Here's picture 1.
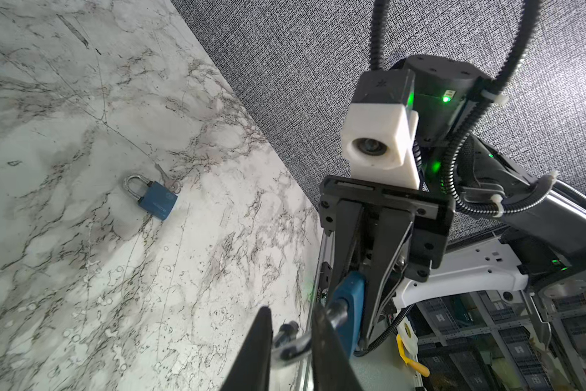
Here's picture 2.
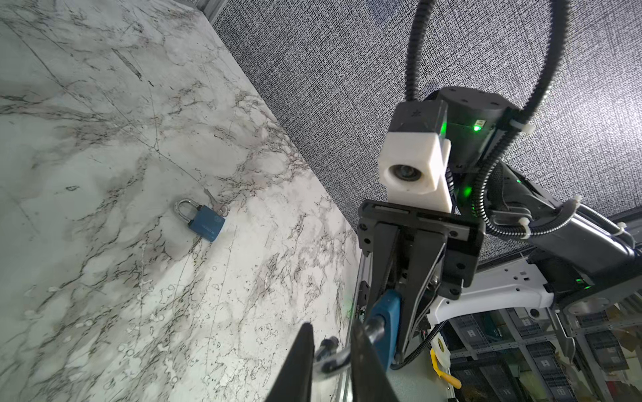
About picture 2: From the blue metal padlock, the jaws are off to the right as seen in the photo.
